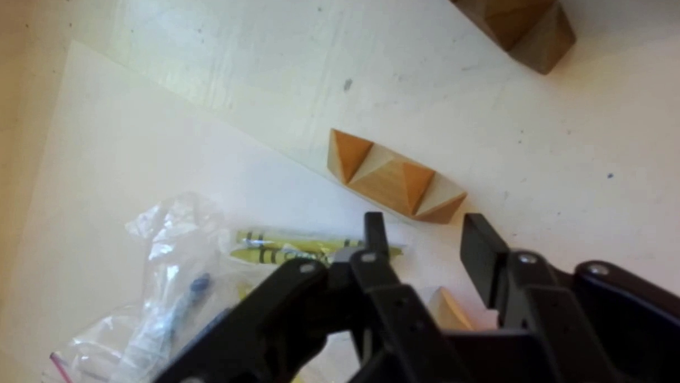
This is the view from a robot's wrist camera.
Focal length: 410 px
1. Give the range difference of the surface at x=69, y=274 relative to the faceted wooden block near x=397, y=180.
A: 4.2 centimetres
B: 8.5 centimetres
C: 17.4 centimetres
B
2. please estimate depth for the white countertop near x=545, y=171
A: 17.6 centimetres
B: 28.5 centimetres
A
3. Now determine: the surface at x=193, y=185 or the surface at x=571, y=324, which is farther from the camera?
A: the surface at x=193, y=185
B: the surface at x=571, y=324
A
4. Give the 3D distance separating the faceted wooden block near x=397, y=180 and the white countertop near x=545, y=171.
A: 6.5 centimetres
B: 1.0 centimetres
C: 3.5 centimetres
D: 1.9 centimetres
A
5. Now determine: the surface at x=49, y=368 or the surface at x=39, y=56, which is farther from the camera?
A: the surface at x=49, y=368
B: the surface at x=39, y=56
A
